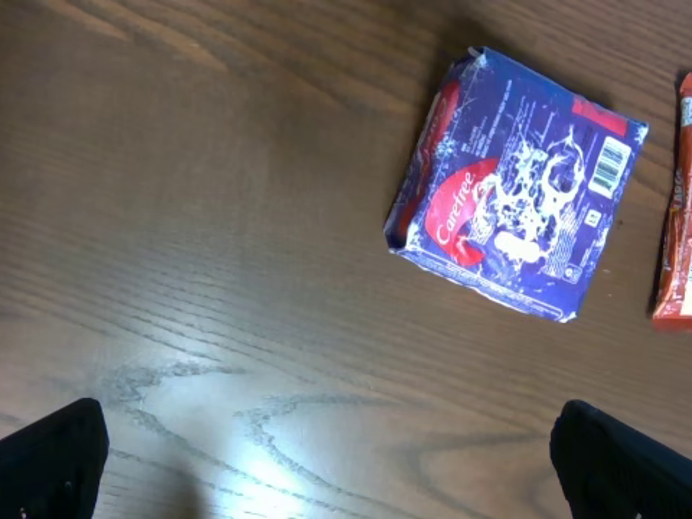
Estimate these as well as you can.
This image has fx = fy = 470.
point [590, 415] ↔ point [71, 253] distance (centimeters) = 29.6
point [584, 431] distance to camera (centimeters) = 8.4
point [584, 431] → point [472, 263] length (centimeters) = 18.6
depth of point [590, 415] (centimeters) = 8.4
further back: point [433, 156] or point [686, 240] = point [686, 240]
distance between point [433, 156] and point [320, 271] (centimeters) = 10.4
